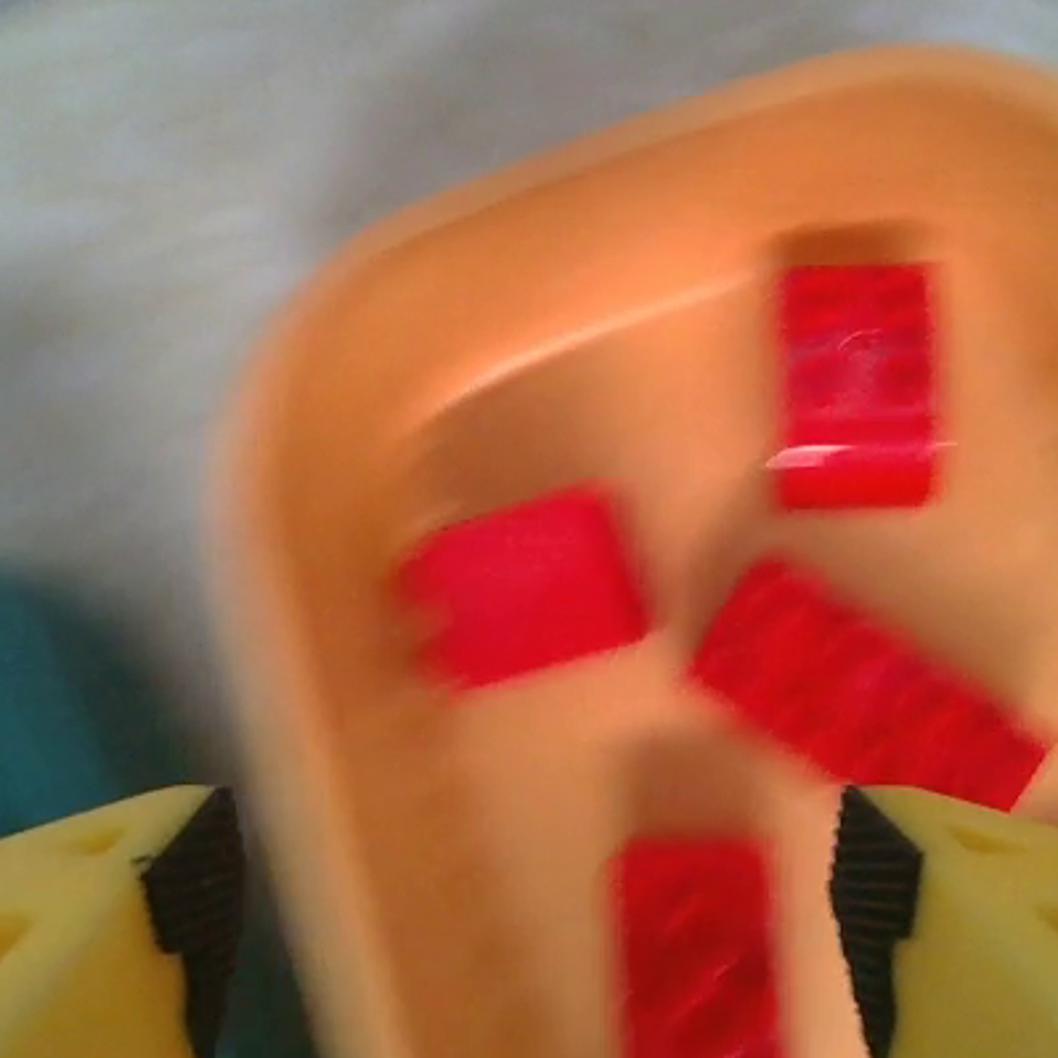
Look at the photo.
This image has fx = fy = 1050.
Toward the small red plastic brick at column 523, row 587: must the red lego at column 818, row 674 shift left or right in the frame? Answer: left
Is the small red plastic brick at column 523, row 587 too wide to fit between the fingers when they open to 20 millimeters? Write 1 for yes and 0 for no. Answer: 1
